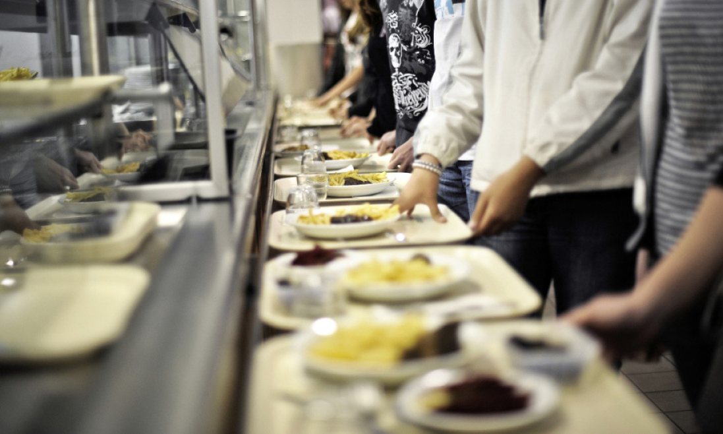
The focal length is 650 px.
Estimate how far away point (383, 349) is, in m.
0.81
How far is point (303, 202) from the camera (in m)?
1.71
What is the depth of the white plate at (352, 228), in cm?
145.8
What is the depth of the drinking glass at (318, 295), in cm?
99.0
